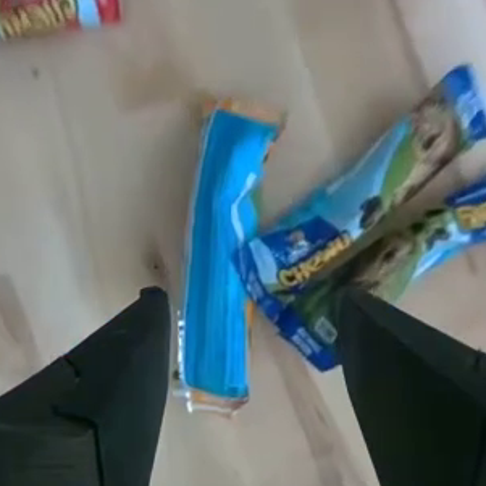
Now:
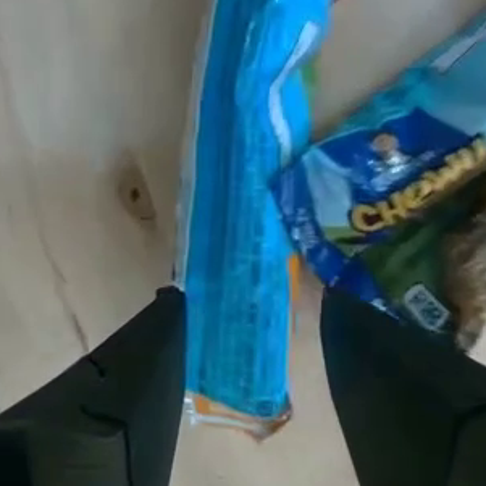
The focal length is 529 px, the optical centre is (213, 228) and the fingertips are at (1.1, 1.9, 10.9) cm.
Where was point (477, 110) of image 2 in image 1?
[345, 217]
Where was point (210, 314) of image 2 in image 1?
[200, 335]
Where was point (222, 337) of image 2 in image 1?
[207, 348]
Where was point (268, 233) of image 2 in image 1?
[232, 283]
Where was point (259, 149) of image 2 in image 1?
[225, 237]
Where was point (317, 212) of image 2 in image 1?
[260, 274]
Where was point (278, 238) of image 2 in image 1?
[238, 287]
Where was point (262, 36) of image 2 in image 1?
[226, 180]
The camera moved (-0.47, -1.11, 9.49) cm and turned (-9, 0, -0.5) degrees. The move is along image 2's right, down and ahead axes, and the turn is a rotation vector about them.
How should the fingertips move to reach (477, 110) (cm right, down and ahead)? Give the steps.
Same point in image 1: (345, 217)
Lens distortion: small
Corrected for the turn = (345, 217) rotated by (9, 0, 0.5) degrees = (348, 134)
Parallax in x = 348 - 477 = -129 px
Pixels from centre = 348 - 213 = 135 px
Depth = (focal length × move right - pixels from centre × move ahead) / parallax = (529 × (-0.47) - 135 × 9.49) / (-129) = (-248.63 - 1281.15) / (-129) = -1529.78 / (-129) = 11.9 cm
Right of the camera = (x - centre x) × depth / focal length = (477 - 213) × 11.9 / 529 = 5.9 cm
Down from the camera = (y - centre y) × depth / focal length = (110 - 228) × 11.9 / 529 = -2.7 cm
Offset = (right, down, depth) - fingertips = (5.9, -2.7, 11.9) - (1.1, 1.9, 10.9) = (4.8, -4.6, 1.0) cm
Between the fingers? no
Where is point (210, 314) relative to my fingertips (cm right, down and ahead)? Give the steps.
Same point in image 1: (200, 335)
Lens distortion: small
Corrected for the turn = (200, 335) rotated by (9, 0, 0.5) degrees = (200, 250)
Parallax in y = 250 - 314 = -64 px
Pixels from centre = 250 - 228 = 22 px
Depth = (focal length × move down - pixels from centre × move ahead) / parallax = (529 × (-1.11) - 22 × 9.49) / (-64) = (-587.19 - 208.78) / (-64) = -795.97 / (-64) = 12.4 cm
Right of the camera = (x - centre x) × depth / focal length = (210 - 213) × 12.4 / 529 = -0.1 cm
Down from the camera = (y - centre y) × depth / focal length = (314 - 228) × 12.4 / 529 = 2.0 cm
Offset = (right, down, depth) - fingertips = (-0.1, 2.0, 12.4) - (1.1, 1.9, 10.9) = (-1.2, 0.1, 1.5) cm
Between the fingers? maybe
